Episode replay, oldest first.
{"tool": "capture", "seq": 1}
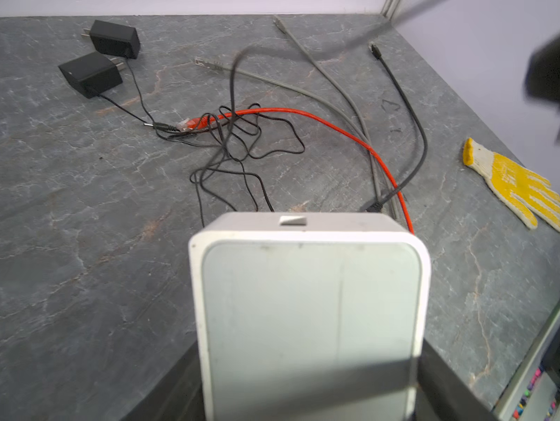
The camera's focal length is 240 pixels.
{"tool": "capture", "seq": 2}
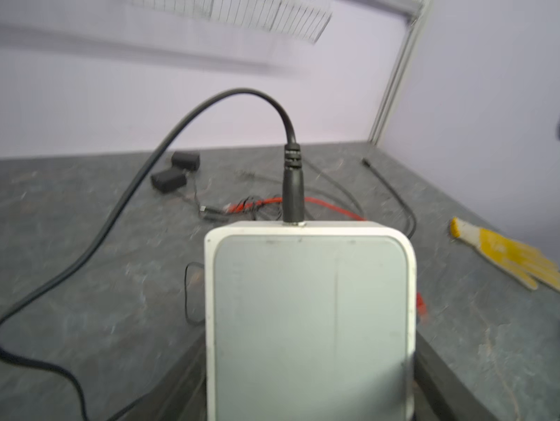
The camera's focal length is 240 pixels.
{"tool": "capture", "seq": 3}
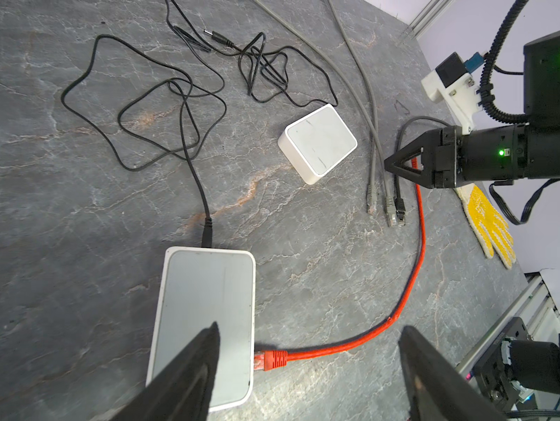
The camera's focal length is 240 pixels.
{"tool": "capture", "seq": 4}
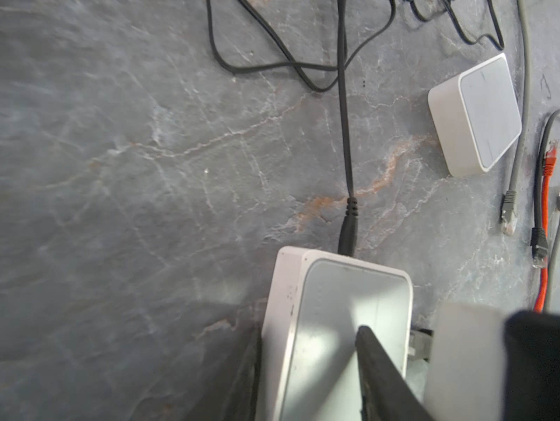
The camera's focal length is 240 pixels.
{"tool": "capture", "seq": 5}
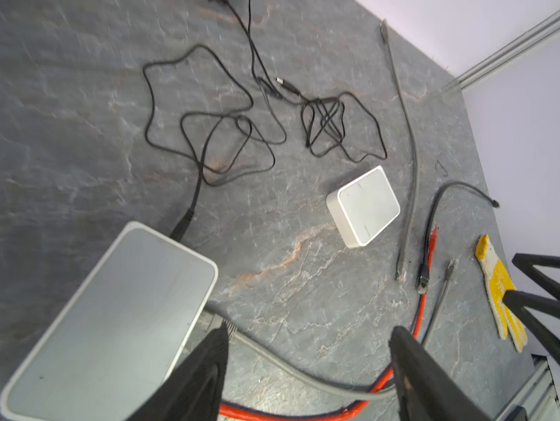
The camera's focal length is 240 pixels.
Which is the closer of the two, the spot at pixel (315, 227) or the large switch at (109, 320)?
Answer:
large switch at (109, 320)
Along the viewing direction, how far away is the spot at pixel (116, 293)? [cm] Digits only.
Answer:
16.4
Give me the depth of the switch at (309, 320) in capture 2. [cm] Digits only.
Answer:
7.6
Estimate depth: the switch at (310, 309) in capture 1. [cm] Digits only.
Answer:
7.1
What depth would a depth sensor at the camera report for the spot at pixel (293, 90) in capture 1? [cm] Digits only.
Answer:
41.4
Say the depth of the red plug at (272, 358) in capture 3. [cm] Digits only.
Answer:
20.0
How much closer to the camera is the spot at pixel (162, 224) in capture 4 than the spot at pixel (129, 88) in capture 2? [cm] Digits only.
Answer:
42.6
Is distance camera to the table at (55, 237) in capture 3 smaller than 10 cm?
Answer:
No
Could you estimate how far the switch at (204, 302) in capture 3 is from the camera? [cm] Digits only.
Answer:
18.6
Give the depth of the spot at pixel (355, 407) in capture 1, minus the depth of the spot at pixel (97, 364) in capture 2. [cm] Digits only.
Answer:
-17.6
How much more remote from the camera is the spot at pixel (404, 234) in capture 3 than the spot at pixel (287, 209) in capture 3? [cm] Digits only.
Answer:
7.4
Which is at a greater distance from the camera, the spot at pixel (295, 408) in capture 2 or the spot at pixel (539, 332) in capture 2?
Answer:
spot at pixel (539, 332) in capture 2
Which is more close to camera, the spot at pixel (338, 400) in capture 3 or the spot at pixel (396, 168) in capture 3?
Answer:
spot at pixel (338, 400) in capture 3
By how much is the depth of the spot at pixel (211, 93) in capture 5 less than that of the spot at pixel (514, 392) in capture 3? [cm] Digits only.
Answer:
8.0
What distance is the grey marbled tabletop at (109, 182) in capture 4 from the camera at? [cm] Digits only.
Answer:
8.4
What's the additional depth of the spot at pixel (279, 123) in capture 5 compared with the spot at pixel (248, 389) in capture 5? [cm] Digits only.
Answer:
7.8
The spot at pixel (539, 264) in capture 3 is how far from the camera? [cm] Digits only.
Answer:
52.0
